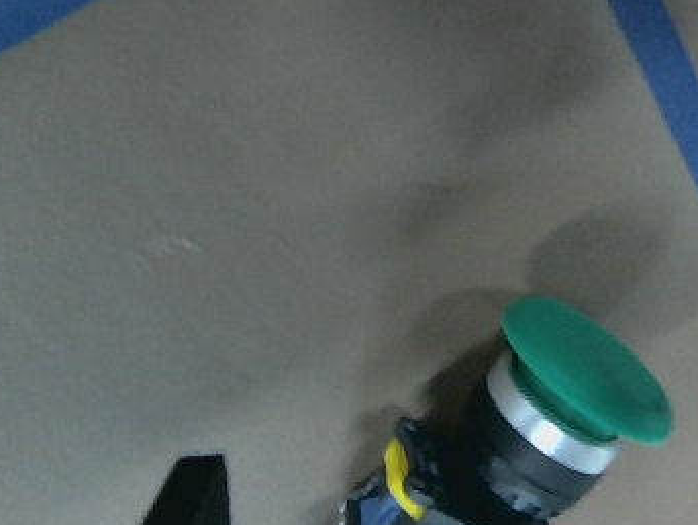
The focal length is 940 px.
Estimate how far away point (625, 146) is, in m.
0.194
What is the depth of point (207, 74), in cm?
17.7
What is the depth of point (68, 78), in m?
0.173
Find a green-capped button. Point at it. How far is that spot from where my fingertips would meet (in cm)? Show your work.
Where the fingertips would meet: at (521, 468), depth ~ 16.0 cm
Green-capped button: at (576, 370), depth ~ 17.0 cm
Forward = object depth - fingertip depth = 17.0 - 16.0 = 1.0 cm
Right of the fingertips ~ 1.1 cm
Down from the fingertips ~ -1.4 cm
Distance = sqrt(forward**2 + right**2 + down**2) = sqrt(1.0**2 + 1.1**2 + (-1.4)**2) = 2.0 cm
